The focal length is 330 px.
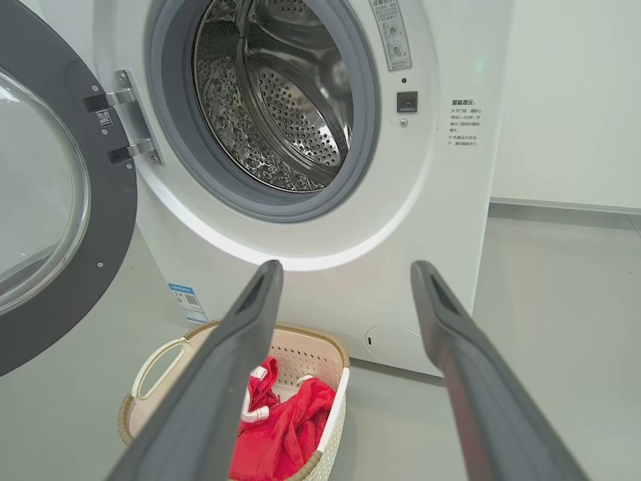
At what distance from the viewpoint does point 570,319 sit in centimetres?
61.3

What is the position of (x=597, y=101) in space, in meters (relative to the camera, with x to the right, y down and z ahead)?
(0.648, -0.326, 0.742)

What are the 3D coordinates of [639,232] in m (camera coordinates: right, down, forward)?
(0.867, -0.024, 0.830)

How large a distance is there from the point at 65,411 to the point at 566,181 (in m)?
1.249

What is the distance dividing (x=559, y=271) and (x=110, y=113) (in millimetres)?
931

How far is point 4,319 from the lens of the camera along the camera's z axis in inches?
13.72

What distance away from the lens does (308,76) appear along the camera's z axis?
2.412 ft

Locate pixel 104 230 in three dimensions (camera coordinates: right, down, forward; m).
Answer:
(-0.287, -0.013, 0.444)

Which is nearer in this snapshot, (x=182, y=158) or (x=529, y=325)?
(x=182, y=158)

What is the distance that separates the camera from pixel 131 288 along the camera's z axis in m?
0.914

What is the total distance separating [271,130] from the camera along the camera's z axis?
0.831m

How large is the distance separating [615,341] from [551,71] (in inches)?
24.21

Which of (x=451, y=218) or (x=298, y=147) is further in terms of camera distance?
(x=298, y=147)

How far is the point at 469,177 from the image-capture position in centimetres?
34.1

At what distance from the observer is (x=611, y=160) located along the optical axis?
0.781 m

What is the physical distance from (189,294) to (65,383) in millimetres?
321

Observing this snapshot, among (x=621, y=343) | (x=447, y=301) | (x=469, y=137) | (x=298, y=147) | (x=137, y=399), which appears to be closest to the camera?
(x=447, y=301)

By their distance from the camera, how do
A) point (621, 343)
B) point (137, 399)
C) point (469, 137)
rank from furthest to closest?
1. point (621, 343)
2. point (137, 399)
3. point (469, 137)

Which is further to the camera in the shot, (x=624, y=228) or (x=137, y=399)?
(x=624, y=228)

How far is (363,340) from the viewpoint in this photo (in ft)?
1.743

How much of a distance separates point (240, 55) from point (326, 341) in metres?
0.636

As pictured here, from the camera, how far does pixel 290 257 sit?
0.511 metres

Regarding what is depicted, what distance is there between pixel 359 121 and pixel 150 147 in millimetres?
323
